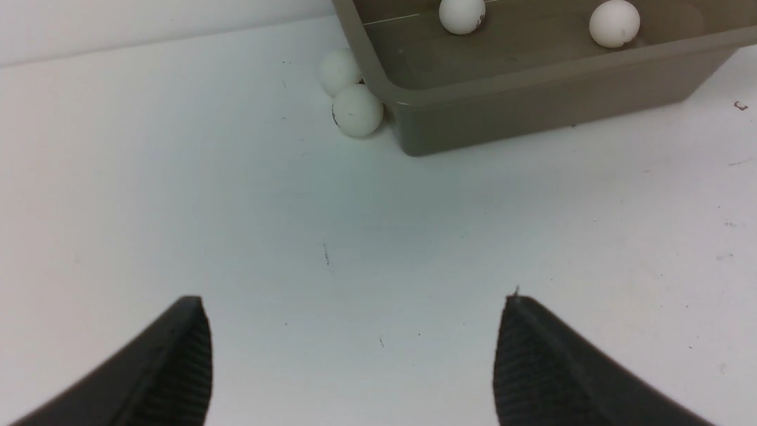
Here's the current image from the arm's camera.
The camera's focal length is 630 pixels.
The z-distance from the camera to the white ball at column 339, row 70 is 484mm.
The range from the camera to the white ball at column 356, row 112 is 460mm.
